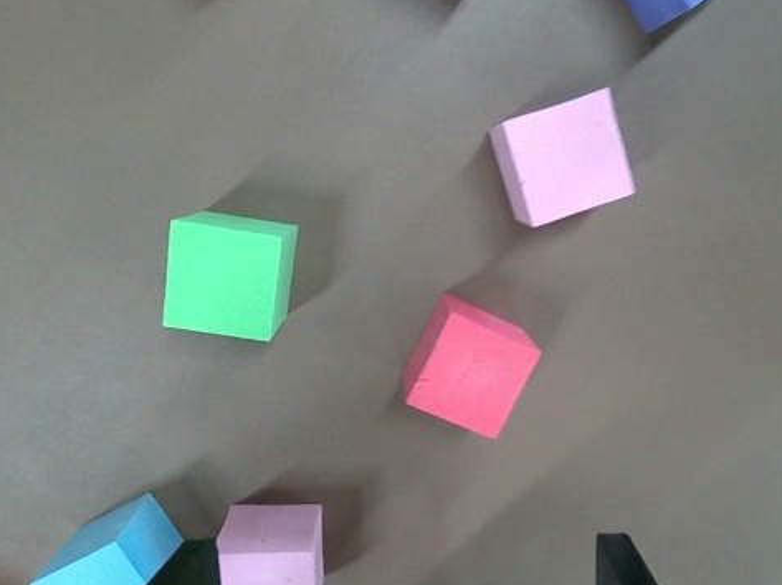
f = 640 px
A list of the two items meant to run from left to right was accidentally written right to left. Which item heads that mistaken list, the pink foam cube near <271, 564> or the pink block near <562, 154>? The pink block
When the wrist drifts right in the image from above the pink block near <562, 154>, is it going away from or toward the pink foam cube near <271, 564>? Away from
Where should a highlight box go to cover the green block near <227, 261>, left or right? Left
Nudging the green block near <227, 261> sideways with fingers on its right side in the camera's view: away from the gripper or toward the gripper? Away from the gripper
